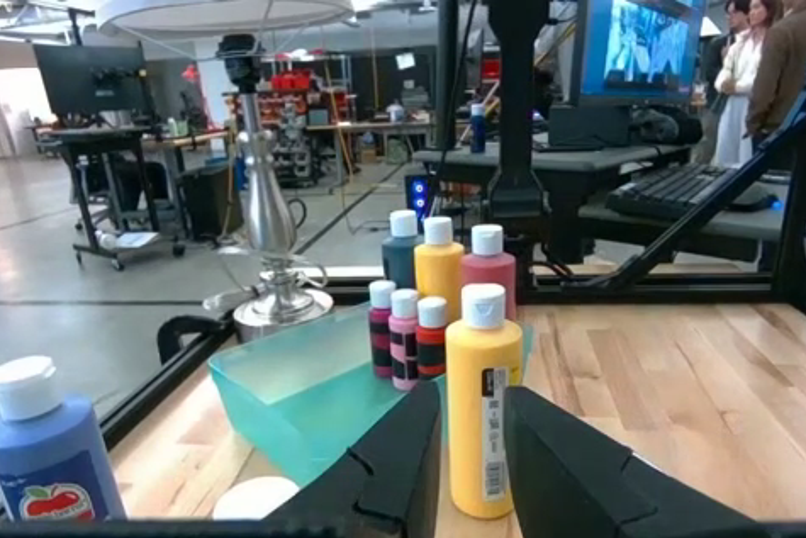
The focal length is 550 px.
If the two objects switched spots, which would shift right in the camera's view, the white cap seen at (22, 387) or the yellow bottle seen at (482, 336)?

the white cap

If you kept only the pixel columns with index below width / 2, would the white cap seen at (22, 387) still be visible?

yes

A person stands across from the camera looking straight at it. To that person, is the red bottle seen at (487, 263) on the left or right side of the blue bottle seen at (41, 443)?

left

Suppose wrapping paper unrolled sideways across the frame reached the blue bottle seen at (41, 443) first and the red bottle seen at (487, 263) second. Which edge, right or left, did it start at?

left

